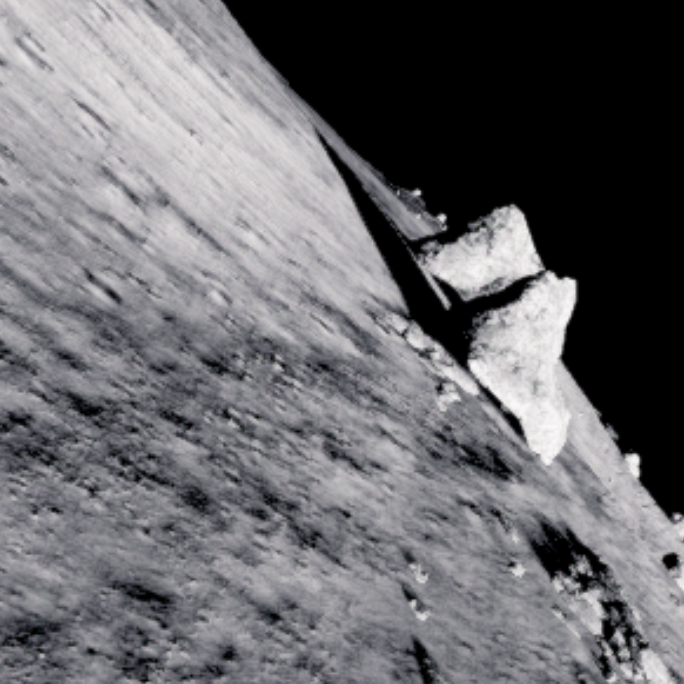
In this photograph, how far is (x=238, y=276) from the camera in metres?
19.9

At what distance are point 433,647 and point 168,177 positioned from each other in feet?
44.9

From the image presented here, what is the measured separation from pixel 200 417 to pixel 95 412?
2526 mm

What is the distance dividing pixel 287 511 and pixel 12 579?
19.9 feet

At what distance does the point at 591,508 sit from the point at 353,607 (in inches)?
858

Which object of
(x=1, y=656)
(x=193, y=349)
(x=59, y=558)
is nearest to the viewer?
(x=1, y=656)

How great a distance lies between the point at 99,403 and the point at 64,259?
11.5 ft

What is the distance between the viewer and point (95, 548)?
9713 mm

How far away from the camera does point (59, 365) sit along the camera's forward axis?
1189cm

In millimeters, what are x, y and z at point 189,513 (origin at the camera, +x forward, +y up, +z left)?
(11752, -2620, 2327)

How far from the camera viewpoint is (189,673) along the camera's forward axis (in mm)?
9365

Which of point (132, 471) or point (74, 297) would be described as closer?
point (132, 471)

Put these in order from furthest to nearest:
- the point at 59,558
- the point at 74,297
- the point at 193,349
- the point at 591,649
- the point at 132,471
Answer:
the point at 591,649 → the point at 193,349 → the point at 74,297 → the point at 132,471 → the point at 59,558

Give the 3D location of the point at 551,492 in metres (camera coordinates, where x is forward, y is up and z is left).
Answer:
(27.66, -5.53, -7.78)

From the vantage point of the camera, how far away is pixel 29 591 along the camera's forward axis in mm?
8494

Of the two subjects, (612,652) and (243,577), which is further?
(612,652)

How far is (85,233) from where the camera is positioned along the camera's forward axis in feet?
50.5

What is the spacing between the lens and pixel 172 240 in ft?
60.2

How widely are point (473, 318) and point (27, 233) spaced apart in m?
19.4

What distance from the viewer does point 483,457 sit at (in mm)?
24608

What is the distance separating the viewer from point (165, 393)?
44.6 feet

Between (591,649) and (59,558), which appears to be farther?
(591,649)

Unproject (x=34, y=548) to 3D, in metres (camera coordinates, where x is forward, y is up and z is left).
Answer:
(8.98, -2.39, 3.56)
